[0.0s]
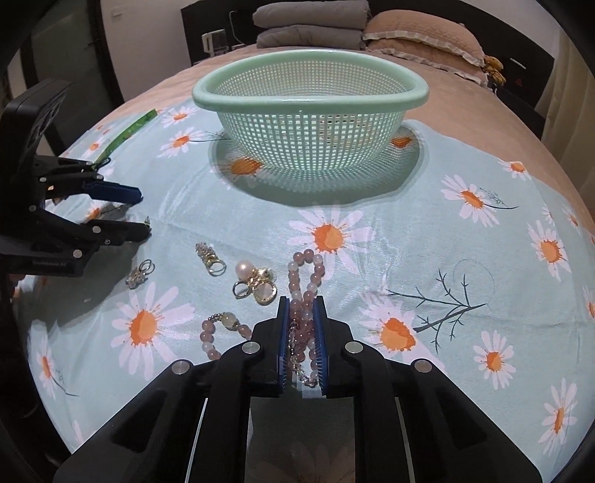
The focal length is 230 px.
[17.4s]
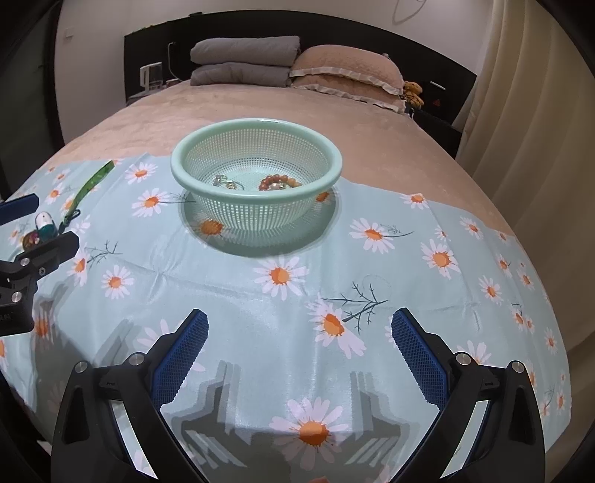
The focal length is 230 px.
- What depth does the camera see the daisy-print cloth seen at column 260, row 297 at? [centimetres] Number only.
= 21.3
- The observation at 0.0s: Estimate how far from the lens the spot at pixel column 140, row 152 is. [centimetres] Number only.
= 22.3
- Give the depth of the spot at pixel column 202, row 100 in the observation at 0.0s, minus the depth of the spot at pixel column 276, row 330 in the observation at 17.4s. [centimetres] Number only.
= -6.7
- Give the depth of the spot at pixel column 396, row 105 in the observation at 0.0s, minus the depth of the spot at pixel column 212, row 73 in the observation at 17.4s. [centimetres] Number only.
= -86.5
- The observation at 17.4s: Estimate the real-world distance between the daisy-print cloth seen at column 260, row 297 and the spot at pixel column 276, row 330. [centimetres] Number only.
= 3.7
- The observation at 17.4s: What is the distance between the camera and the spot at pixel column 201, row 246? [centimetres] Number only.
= 23.9
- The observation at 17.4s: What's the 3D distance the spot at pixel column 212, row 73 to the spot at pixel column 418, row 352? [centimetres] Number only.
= 147.4
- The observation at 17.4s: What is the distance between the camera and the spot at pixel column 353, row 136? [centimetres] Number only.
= 54.7
